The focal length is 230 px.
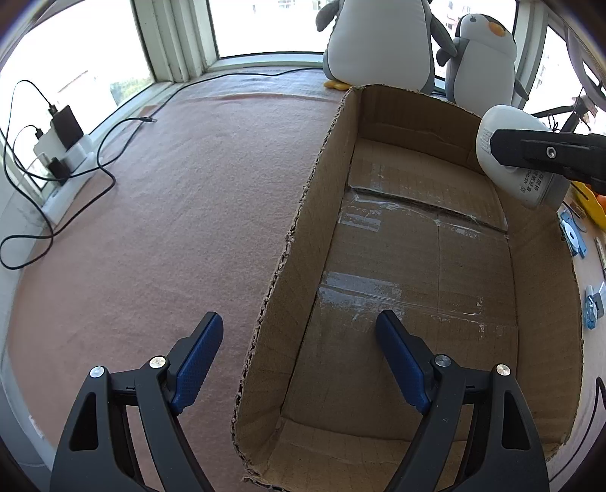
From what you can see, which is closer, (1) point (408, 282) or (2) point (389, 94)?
(1) point (408, 282)

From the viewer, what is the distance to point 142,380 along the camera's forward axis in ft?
0.18

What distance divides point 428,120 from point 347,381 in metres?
0.23

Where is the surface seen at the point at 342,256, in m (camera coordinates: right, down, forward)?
(0.028, 0.003, 0.146)

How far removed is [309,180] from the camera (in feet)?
0.32

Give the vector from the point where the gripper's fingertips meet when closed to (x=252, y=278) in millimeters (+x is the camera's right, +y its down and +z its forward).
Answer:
(-29, -18, 16)

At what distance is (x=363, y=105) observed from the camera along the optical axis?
18.1 centimetres

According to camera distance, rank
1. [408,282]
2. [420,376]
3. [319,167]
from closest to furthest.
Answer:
[420,376] < [319,167] < [408,282]

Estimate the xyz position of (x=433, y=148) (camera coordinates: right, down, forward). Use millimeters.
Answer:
(137, -105, 191)

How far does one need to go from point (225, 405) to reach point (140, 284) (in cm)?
10.8

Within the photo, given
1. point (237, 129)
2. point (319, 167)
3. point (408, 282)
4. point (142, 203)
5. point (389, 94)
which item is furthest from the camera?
point (237, 129)

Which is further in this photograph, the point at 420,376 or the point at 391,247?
the point at 391,247

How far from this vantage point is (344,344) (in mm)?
119

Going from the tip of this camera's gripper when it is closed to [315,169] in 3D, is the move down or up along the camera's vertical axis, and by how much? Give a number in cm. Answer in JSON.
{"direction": "up", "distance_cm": 7.2}

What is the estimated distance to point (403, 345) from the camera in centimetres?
8.4

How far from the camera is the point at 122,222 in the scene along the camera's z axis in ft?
0.59

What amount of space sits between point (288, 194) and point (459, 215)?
0.472 ft

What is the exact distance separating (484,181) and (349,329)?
21.3 centimetres

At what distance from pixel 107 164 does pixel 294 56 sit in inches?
16.25

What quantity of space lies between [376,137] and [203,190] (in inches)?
6.86

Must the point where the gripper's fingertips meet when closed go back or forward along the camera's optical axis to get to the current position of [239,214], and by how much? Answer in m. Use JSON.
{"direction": "forward", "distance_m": 0.043}

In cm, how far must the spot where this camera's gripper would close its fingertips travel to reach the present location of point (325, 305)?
1.6

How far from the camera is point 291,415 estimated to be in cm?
10.0

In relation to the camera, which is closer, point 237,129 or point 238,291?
point 238,291

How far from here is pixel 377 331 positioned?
116 millimetres

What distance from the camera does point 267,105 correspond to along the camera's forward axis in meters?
0.27

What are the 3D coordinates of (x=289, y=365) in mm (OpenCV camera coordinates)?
(-4, 55, 104)
